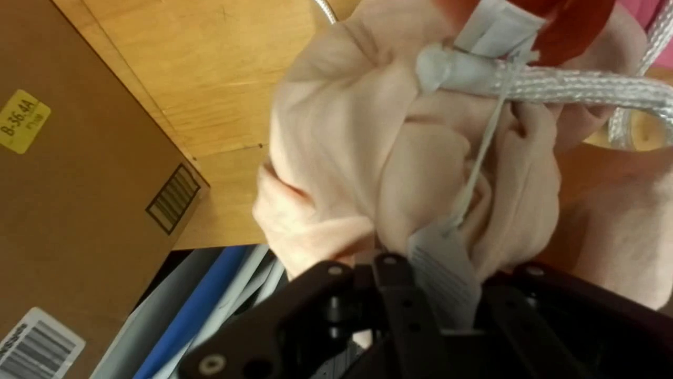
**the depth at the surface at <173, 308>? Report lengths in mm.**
~1181 mm

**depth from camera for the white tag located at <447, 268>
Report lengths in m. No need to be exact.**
~0.12 m

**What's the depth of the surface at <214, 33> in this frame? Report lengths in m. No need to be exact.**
~0.33 m

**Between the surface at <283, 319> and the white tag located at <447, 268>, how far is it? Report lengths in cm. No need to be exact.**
~5 cm

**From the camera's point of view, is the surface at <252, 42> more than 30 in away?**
no

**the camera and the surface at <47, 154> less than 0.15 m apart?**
no

